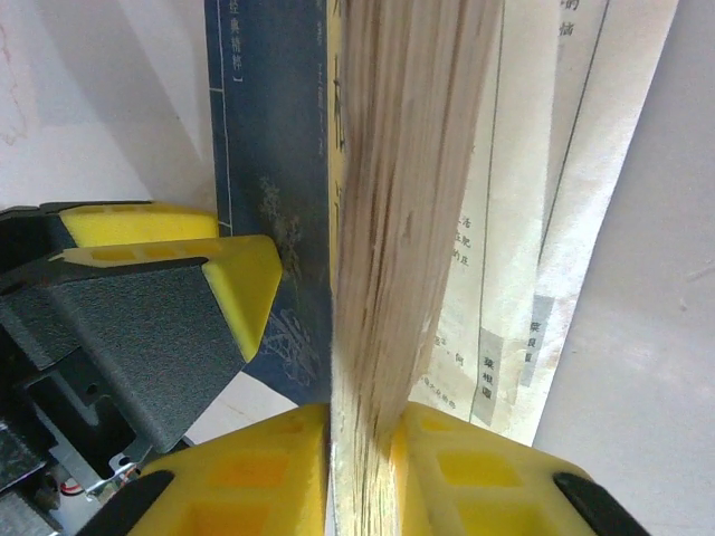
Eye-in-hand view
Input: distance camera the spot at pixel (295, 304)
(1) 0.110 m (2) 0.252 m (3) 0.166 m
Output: (3)
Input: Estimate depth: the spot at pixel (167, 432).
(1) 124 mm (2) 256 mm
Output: (1)
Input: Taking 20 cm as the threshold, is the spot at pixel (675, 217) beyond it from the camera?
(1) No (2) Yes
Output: (1)
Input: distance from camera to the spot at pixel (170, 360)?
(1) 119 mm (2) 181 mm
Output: (1)
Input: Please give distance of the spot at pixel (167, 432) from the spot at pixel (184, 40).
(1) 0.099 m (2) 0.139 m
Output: (2)
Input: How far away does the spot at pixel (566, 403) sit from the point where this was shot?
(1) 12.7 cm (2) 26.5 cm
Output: (1)
